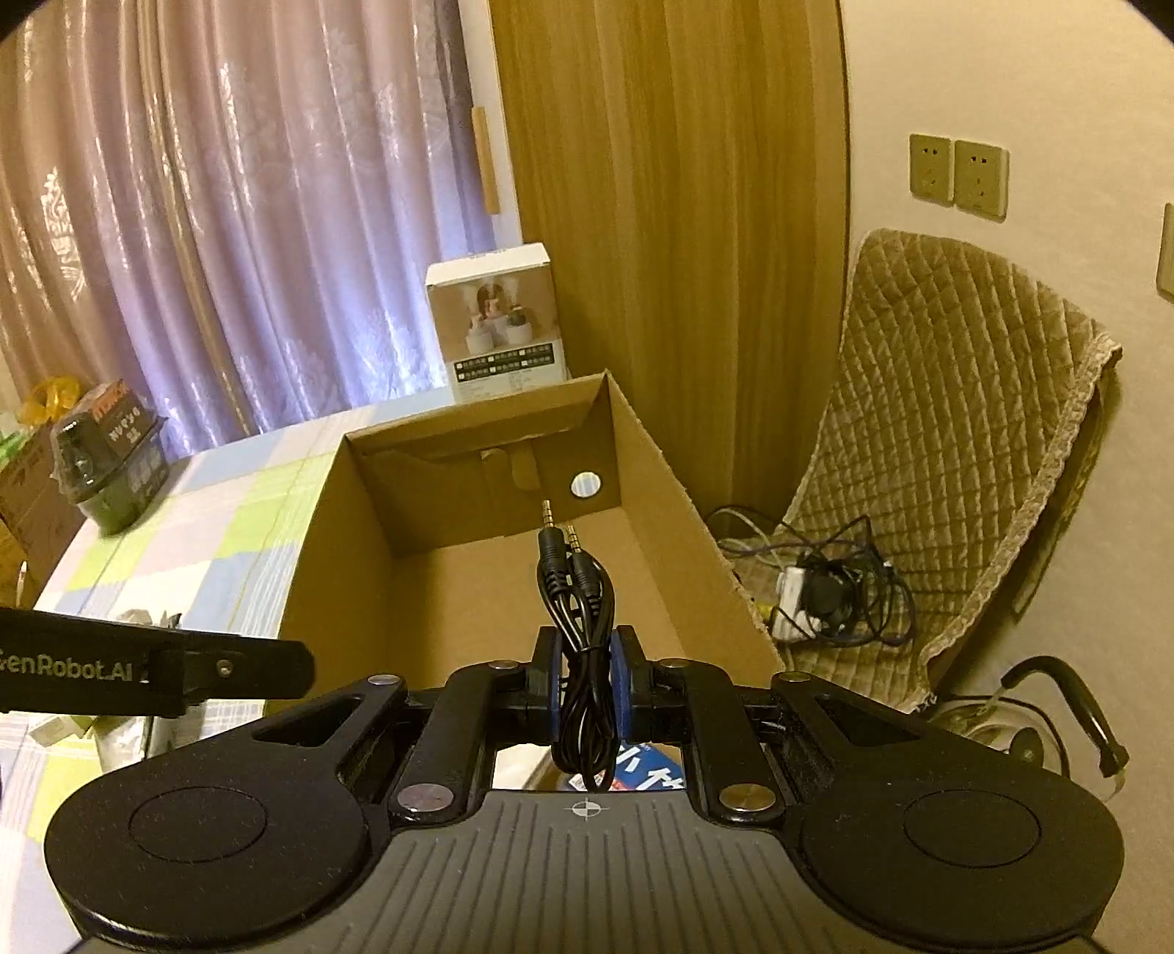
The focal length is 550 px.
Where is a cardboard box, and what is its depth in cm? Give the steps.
Pixel: (495, 316)
Opposite edges: (437, 335), (555, 311)
Size in pixels = sqrt((555 - 437)**2 + (335 - 311)**2) = 120 px
Physical size ~ 12.7 cm
Depth = focal length * physical size / size in pixels = 550 * 12.7 / 120 = 58.2 cm
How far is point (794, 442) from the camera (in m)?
0.93
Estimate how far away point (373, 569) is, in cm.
39.1
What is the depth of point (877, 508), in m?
0.70
